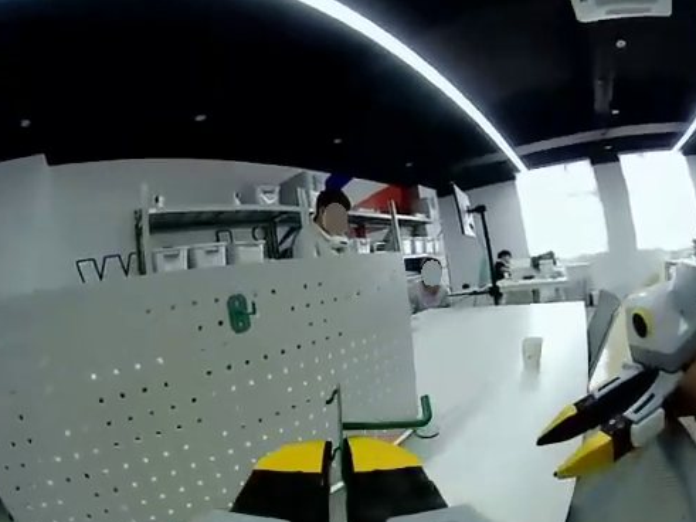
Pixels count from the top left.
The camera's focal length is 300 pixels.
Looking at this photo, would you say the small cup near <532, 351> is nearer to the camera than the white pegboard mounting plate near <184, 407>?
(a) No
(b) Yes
(a) No
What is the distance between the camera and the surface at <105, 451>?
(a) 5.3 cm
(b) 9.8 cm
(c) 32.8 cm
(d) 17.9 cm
(d) 17.9 cm
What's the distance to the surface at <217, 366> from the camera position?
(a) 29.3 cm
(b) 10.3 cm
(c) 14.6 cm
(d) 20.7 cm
(a) 29.3 cm
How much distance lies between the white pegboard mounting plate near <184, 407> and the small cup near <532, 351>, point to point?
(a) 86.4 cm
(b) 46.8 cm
(a) 86.4 cm
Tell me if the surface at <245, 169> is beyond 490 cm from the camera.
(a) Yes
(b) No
(b) No
